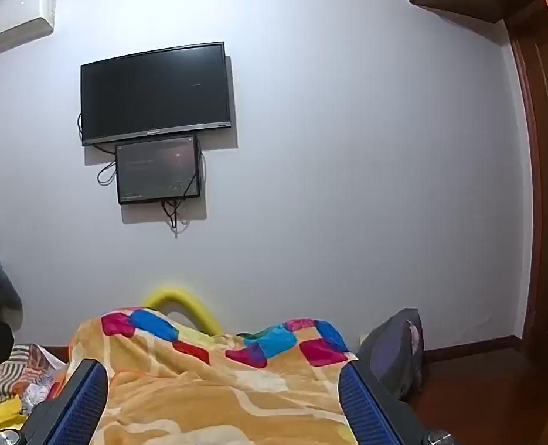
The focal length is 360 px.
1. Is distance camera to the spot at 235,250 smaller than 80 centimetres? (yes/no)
No.
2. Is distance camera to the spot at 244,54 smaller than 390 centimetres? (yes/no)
Yes.
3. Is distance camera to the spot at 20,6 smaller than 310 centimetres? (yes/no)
Yes.
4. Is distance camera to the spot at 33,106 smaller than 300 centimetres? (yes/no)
Yes.
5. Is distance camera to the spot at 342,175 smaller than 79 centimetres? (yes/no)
No.
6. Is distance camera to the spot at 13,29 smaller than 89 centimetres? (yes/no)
No.
